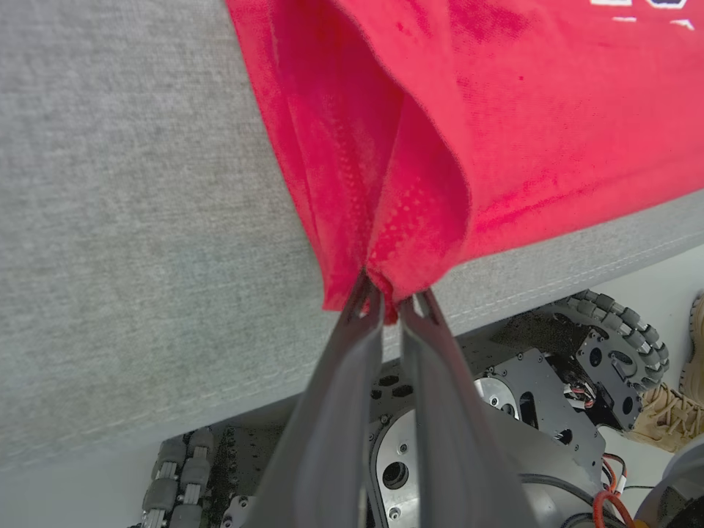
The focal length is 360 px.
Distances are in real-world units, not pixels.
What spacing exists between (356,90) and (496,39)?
5.7 cm

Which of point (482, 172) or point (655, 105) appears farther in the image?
point (655, 105)

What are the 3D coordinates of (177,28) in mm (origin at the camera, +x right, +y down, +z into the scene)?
(-44, -60, 89)

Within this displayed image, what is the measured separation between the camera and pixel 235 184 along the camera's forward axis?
0.334 feet

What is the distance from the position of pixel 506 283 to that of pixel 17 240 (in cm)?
17.0

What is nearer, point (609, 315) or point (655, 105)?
point (655, 105)

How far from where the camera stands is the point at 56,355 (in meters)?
0.096

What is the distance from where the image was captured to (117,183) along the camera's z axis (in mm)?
92

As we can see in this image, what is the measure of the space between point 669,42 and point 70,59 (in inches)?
8.91

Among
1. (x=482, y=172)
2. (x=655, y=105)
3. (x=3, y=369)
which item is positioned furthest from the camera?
(x=655, y=105)

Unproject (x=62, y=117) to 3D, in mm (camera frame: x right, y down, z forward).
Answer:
(-68, -35, 85)

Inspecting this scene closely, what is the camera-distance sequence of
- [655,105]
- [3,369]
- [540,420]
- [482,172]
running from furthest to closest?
[540,420]
[655,105]
[482,172]
[3,369]

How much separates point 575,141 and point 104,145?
16.1cm

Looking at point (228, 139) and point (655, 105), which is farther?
point (655, 105)

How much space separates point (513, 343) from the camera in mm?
453

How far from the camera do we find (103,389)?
102 millimetres

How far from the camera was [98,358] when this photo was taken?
3.95 inches

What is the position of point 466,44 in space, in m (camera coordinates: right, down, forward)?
(0.038, -0.073, 0.111)

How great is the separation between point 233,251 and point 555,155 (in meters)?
0.126

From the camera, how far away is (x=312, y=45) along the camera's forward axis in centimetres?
9.6

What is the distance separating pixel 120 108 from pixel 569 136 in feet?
0.497

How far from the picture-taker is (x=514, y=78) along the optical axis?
0.386 feet

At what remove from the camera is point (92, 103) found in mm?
87
